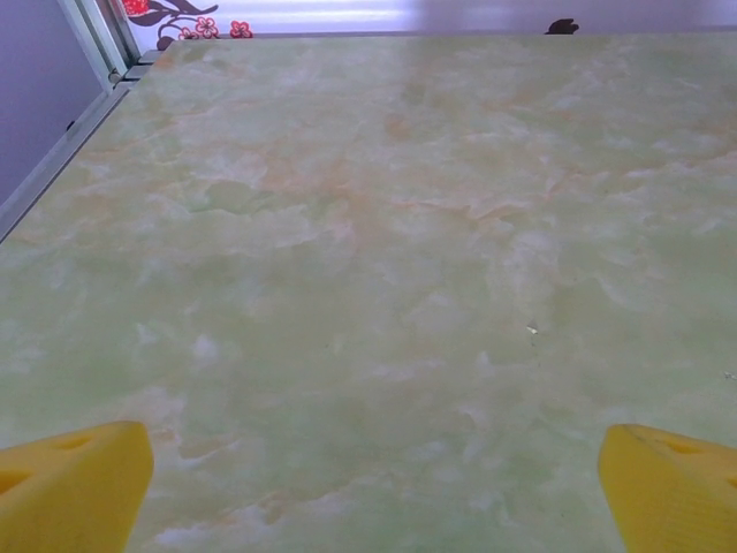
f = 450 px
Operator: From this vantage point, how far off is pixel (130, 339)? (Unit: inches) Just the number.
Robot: 7.8
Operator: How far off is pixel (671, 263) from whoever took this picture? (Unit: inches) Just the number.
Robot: 8.2
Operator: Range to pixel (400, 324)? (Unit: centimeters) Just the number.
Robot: 19.5
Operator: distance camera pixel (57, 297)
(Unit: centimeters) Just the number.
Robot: 21.5
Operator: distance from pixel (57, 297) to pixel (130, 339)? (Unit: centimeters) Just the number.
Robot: 5.1
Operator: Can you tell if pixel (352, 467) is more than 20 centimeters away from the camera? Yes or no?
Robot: No
